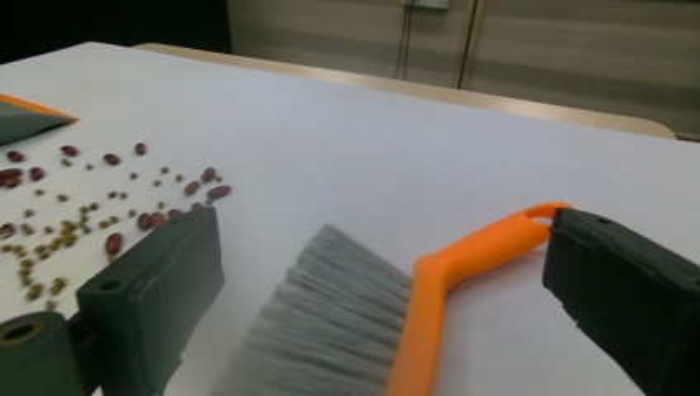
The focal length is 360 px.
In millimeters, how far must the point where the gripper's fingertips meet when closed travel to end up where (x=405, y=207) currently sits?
131

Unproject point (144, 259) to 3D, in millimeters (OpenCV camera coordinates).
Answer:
(-38, 11, 65)

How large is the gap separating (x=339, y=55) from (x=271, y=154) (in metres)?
1.341

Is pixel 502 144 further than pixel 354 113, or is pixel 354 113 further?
pixel 354 113

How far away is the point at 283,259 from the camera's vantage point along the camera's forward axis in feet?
0.659

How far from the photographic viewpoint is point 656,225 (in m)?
0.227

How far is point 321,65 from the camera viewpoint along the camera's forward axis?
1.564m

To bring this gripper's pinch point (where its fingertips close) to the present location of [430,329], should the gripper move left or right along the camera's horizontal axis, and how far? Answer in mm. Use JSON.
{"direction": "right", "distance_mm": 26}

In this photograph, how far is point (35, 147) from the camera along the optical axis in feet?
0.981

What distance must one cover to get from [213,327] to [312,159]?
0.156 m

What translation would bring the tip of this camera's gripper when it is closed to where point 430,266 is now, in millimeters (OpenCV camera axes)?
(31, 28, 67)

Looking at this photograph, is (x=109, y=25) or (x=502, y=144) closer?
(x=502, y=144)

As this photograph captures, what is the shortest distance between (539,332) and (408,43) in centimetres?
138.6

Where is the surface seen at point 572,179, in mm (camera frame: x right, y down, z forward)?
(167, -14, 268)

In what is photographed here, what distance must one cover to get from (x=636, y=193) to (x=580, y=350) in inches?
6.08

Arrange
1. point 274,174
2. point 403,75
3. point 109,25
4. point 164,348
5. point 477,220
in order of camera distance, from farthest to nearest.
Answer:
1. point 403,75
2. point 109,25
3. point 274,174
4. point 477,220
5. point 164,348

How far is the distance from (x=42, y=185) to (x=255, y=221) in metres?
0.166

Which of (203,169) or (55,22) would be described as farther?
(55,22)

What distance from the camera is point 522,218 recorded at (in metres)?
0.205

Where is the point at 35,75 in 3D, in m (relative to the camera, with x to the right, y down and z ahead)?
(-0.393, -0.153, 0.446)

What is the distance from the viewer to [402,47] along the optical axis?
4.573 feet

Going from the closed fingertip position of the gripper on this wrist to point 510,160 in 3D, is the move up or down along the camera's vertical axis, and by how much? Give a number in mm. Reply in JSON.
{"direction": "up", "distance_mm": 36}

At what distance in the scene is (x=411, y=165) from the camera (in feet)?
0.926

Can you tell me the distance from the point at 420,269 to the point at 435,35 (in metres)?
1.359

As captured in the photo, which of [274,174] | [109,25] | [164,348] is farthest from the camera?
[109,25]

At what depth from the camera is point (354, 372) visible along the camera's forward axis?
0.151 m

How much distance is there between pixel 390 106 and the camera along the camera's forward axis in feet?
1.228
